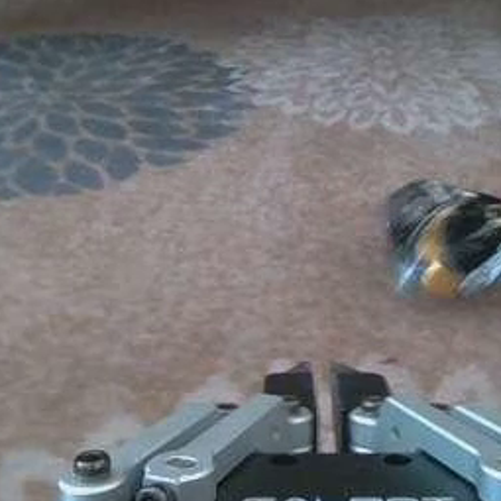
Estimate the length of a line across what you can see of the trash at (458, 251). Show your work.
Actual size ≈ 6.6 cm
Opposite edges: (452, 298), (467, 188)
Size in pixels = sqrt((467 - 452)^2 + (298 - 188)^2) = 111 px
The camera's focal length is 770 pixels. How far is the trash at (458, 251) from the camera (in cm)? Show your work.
Distance = focal length * actual size / size in pixels = 770 * 6.6 / 111 = 45.8 cm
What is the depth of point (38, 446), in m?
0.362
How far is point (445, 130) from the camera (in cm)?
66.0
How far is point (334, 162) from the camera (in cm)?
60.9
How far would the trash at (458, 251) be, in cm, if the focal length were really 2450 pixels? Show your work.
Distance = focal length * actual size / size in pixels = 2450 * 6.6 / 111 = 145.7 cm
